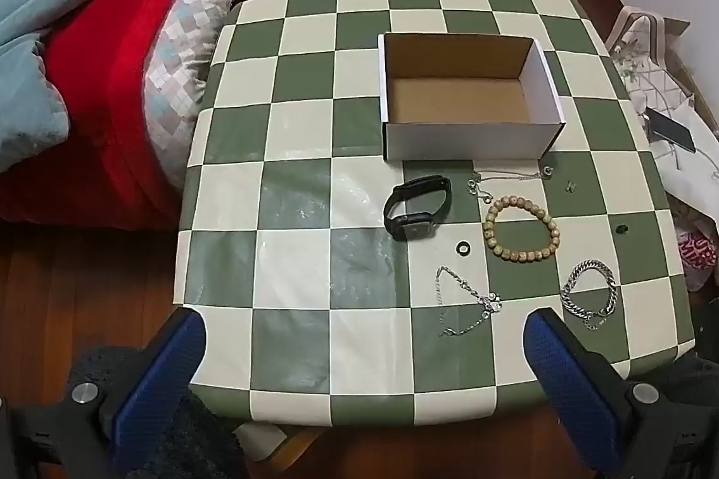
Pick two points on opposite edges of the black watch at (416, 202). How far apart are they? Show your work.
True span ≈ 5.6 cm
Endpoints: (412, 179), (423, 237)
Span in pixels = √((423 - 412)² + (237 - 179)²) = 59 px
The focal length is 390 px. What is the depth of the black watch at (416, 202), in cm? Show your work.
Depth = focal length · true span / span in pixels = 390 · 5.6 / 59 = 37.0 cm
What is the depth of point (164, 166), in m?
0.511
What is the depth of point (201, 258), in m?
0.372
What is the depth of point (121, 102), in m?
0.435
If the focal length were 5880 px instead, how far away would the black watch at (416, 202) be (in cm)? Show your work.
Depth = focal length · true span / span in pixels = 5880 · 5.6 / 59 = 558.1 cm
